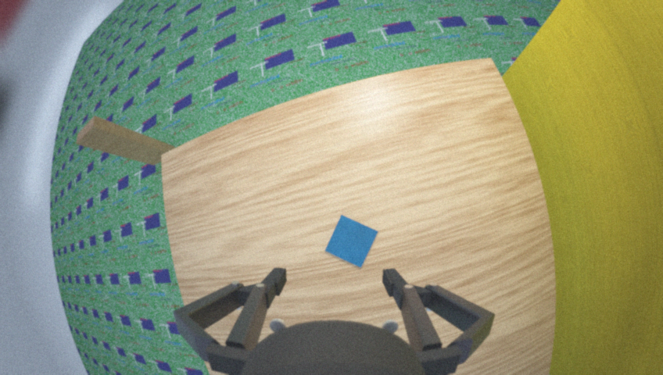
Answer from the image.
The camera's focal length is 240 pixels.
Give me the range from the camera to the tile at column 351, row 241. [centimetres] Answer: Approximately 39 centimetres.
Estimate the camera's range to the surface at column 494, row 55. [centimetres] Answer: Somewhere near 108 centimetres.
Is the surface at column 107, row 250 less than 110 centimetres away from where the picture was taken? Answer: No.
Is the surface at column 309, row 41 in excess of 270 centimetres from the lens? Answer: No.
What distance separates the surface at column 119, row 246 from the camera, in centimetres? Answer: Depth: 138 centimetres.
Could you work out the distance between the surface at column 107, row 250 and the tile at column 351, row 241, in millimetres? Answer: About 2298 millimetres apart.
